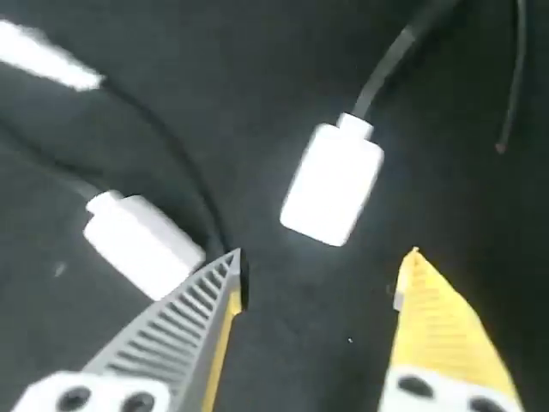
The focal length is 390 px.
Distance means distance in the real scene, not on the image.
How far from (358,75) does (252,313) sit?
0.421ft

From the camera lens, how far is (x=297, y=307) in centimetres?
20.2

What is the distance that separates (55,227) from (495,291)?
0.223m

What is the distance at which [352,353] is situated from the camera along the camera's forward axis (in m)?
0.205

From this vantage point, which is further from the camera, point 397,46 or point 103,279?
point 103,279

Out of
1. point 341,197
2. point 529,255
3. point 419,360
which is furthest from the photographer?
point 529,255

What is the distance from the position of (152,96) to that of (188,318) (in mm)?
122

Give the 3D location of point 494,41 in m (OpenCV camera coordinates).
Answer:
(0.098, -0.069, 0.168)

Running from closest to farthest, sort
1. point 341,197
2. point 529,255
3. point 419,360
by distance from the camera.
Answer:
1. point 419,360
2. point 341,197
3. point 529,255

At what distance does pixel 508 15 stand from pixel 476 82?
1.16 inches

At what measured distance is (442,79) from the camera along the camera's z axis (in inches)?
6.82

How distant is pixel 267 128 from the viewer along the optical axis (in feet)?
0.602

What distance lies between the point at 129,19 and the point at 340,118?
106mm

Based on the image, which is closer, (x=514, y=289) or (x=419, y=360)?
(x=419, y=360)

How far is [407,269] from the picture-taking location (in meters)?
0.113

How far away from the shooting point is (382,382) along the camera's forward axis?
20.8 cm

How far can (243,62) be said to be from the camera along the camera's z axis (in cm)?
17.7

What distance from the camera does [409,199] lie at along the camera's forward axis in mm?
186

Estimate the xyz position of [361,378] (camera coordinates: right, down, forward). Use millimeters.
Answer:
(51, 93, 208)

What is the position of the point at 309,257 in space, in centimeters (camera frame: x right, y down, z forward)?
(2.2, 2.7, 19.6)

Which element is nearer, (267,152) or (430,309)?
(430,309)

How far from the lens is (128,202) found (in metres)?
0.184

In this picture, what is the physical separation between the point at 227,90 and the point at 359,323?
133 millimetres
